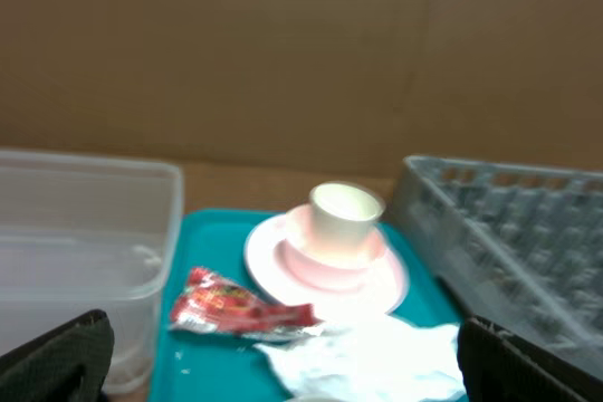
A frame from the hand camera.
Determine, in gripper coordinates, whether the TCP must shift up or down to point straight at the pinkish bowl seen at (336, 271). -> Move down.
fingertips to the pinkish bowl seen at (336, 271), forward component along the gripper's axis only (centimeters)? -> 23.4cm more.
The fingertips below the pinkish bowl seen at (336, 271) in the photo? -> Yes.
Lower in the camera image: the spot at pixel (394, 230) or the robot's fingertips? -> The robot's fingertips are lower in the camera image.
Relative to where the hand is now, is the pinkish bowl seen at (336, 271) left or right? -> The pinkish bowl seen at (336, 271)? right.
